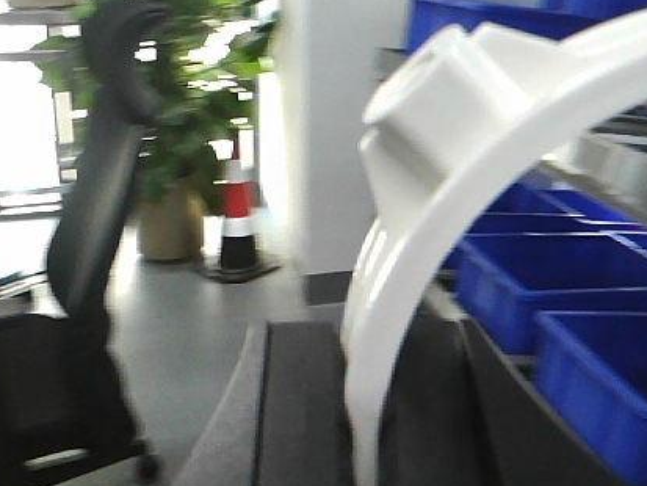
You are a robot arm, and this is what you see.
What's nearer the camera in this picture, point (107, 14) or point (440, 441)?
point (440, 441)

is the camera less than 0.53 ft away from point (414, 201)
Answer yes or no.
yes

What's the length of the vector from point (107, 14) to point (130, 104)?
approx. 0.7 ft

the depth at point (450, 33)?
approx. 0.3 ft

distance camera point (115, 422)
approx. 5.2 ft

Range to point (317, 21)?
approx. 7.8 ft

